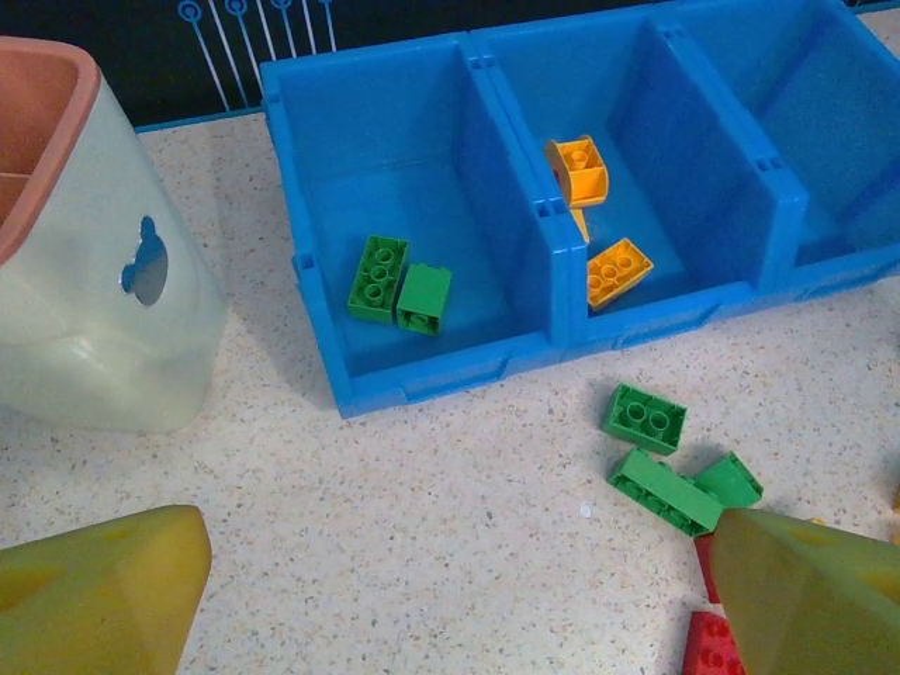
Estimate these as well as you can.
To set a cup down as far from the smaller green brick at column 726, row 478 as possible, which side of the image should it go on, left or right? Left
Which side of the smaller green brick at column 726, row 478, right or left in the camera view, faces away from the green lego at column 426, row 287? Right
